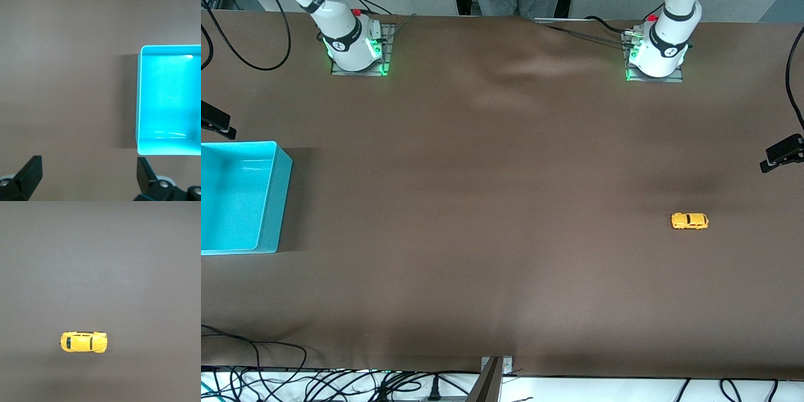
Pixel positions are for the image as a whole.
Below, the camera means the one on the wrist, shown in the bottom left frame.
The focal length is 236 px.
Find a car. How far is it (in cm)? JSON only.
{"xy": [83, 342], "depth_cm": 52.3}
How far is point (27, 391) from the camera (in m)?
0.553
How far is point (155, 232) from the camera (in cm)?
54.8
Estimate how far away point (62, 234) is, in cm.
53.1
